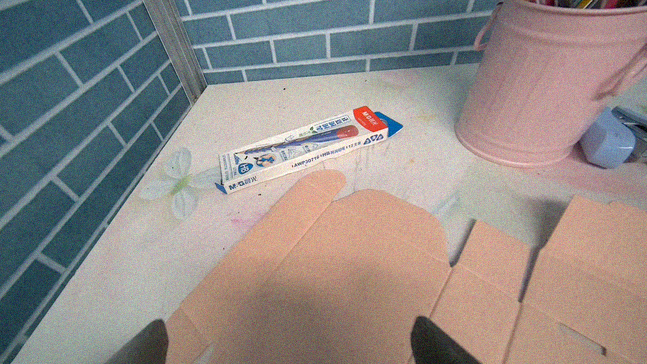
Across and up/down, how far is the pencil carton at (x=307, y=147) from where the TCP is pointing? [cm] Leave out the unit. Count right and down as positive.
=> 2.5, -0.1
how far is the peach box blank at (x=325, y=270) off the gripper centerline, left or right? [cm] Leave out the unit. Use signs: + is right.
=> 3.2
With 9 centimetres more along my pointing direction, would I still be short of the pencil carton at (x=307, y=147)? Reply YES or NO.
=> YES
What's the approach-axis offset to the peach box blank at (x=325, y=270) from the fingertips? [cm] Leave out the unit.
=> 8.5
